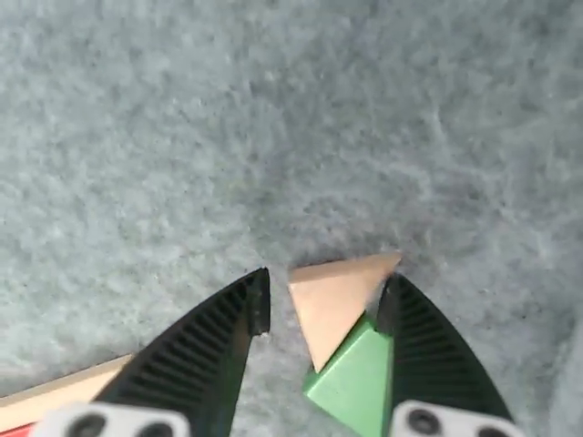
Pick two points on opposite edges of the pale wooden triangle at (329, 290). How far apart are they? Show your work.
Physical size ≈ 2.4 cm
Edges: (299, 268), (361, 313)
Apparent size = √((361 - 299)² + (313 - 268)²) = 77 px
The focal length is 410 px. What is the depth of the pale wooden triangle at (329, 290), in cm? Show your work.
Depth = focal length × physical size / apparent size = 410 × 2.4 / 77 = 12.8 cm
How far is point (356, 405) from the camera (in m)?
0.14
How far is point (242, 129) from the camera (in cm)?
12.9
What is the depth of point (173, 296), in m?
0.15
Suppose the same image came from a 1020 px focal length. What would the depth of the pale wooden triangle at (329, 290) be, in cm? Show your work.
Depth = focal length × physical size / apparent size = 1020 × 2.4 / 77 = 31.8 cm
